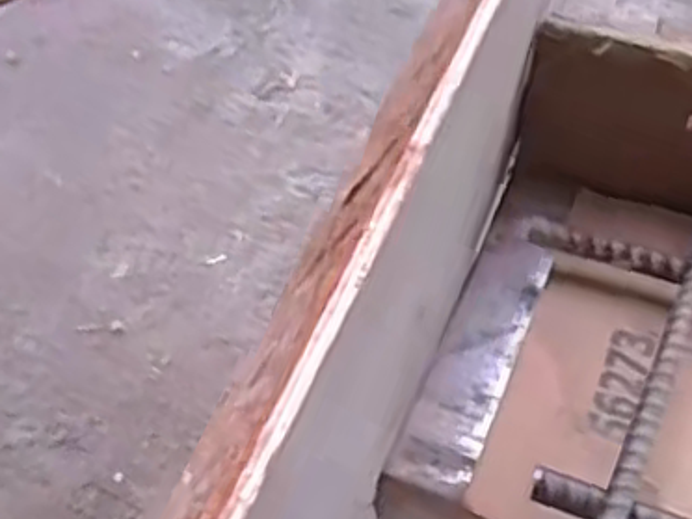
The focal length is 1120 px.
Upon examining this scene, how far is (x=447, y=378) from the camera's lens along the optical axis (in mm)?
406

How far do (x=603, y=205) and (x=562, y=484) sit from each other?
0.483 ft

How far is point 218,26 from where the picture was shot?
119.7 cm

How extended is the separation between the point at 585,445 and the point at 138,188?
0.748 meters

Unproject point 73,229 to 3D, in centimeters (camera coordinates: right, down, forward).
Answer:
(-25.2, -2.7, 102.1)

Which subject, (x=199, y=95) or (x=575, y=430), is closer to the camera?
(x=575, y=430)

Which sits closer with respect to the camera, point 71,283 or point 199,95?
point 71,283

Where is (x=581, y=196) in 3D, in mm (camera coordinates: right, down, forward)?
(94, -25, 450)

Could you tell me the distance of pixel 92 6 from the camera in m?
1.226

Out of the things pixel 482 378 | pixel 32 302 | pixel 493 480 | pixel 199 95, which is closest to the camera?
pixel 493 480

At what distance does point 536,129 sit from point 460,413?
118 mm

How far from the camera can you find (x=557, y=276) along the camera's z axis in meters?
0.418

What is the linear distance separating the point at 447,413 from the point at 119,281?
64.6 centimetres

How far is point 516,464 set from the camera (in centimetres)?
37.4

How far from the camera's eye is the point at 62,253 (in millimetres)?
1006

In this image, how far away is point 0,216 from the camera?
1034 millimetres

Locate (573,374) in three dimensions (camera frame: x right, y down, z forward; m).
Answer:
(0.079, 0.040, 0.394)

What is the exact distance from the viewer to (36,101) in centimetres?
113.9

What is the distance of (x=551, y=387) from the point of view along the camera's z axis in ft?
1.281

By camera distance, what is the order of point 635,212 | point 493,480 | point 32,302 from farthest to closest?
point 32,302 > point 635,212 > point 493,480

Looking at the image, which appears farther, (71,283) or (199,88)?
(199,88)

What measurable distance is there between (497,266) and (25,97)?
2.724ft

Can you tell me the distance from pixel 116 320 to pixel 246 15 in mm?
409
